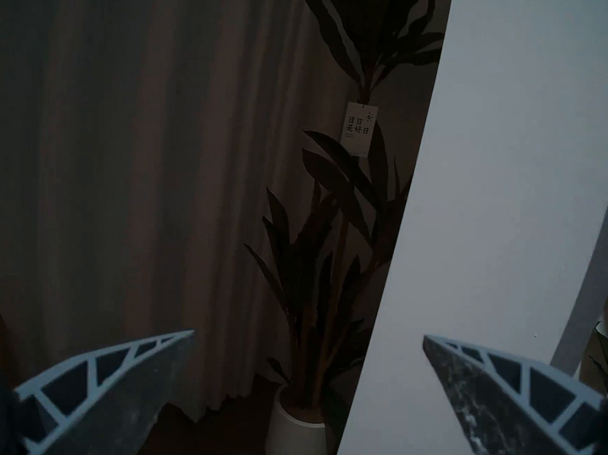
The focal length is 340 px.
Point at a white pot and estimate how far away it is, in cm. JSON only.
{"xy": [297, 443], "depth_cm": 91.7}
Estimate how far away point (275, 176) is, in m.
1.062
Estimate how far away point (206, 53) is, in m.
0.824
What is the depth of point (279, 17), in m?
0.909
